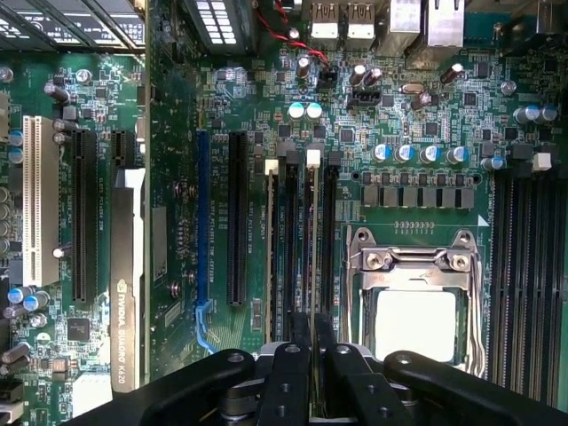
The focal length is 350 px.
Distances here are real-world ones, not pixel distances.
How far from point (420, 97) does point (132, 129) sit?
0.153 metres

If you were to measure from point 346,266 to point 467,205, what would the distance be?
0.233 ft

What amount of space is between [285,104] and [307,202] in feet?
0.178

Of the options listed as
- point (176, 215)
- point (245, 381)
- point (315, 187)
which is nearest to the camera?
point (245, 381)

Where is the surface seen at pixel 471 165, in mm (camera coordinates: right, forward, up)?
(103, 189, 28)

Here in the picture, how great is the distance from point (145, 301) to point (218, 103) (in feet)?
0.372

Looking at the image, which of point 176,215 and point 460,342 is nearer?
point 176,215

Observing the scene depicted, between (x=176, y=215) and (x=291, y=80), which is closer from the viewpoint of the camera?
(x=176, y=215)

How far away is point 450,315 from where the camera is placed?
0.185 m

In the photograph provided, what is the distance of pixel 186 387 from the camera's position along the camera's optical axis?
0.086 metres

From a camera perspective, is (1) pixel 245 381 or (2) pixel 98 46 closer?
(1) pixel 245 381

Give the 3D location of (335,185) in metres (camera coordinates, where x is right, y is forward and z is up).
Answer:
(0.028, 0.184, 0.016)

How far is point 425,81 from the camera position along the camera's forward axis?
0.188m

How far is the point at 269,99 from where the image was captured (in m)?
0.187

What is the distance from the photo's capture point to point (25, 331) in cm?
18.9

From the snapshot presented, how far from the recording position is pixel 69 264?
0.188m

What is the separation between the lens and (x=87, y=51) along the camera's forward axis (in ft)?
0.607

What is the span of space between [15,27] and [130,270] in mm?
137

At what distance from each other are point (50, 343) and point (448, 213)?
230 mm

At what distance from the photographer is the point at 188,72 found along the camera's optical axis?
0.158 meters

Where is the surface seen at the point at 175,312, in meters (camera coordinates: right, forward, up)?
(-0.045, 0.147, -0.040)

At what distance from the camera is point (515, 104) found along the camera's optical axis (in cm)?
18.9

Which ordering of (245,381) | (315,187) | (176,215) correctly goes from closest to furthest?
(245,381) < (176,215) < (315,187)
